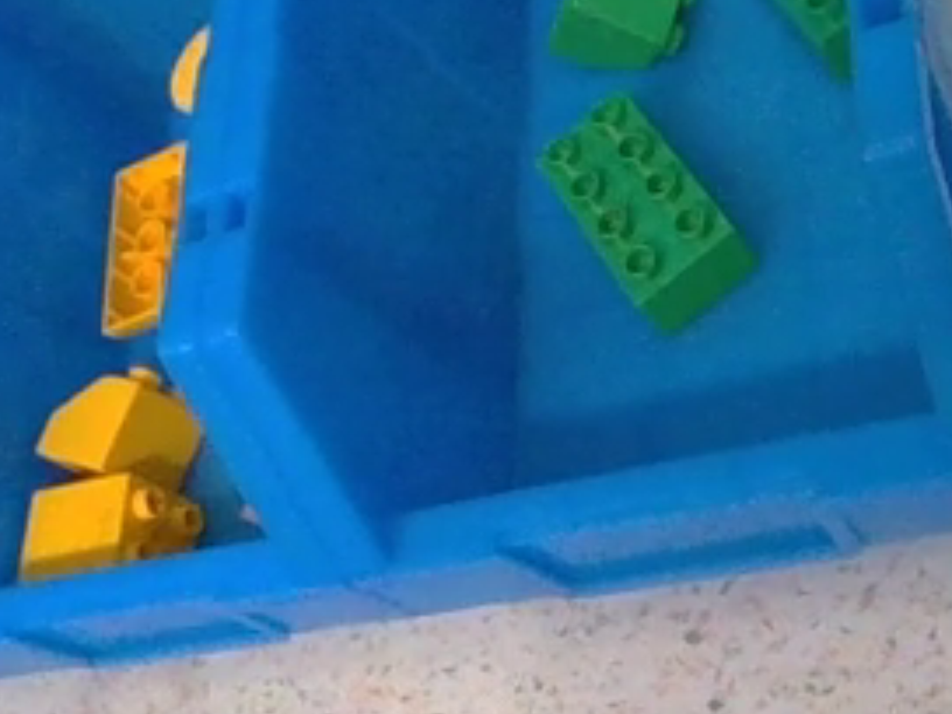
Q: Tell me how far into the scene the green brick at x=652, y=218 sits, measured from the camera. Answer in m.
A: The camera is 0.354m from the green brick at x=652, y=218.
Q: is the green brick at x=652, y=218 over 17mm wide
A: yes
